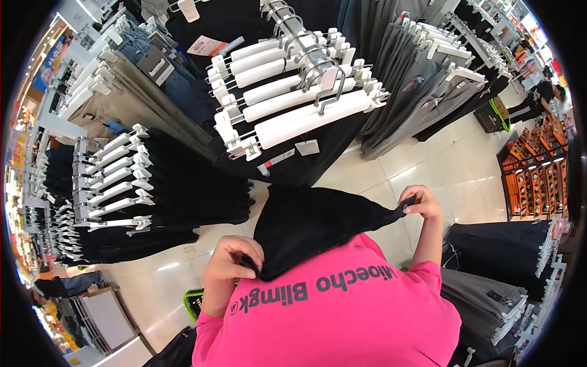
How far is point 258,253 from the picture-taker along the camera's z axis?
0.254 meters

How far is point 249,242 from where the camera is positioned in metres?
0.259

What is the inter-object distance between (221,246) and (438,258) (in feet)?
1.540

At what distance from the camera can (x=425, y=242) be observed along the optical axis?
1.161 feet

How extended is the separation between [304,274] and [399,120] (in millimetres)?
724

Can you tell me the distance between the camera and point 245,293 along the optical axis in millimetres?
234

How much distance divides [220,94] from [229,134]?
3.15 inches

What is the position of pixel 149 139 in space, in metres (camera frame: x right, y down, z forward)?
(-0.349, -0.097, 0.345)

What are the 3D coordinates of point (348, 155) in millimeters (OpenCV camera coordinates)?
(421, -193, 1425)

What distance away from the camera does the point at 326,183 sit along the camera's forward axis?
54.30 inches

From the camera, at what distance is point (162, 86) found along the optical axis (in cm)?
43.9

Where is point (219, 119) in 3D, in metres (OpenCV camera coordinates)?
(-0.118, -0.096, 0.269)

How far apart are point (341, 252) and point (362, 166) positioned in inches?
48.54

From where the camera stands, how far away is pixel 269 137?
0.269m

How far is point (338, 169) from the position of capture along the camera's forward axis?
1.385 metres

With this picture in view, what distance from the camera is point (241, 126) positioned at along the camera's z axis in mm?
289
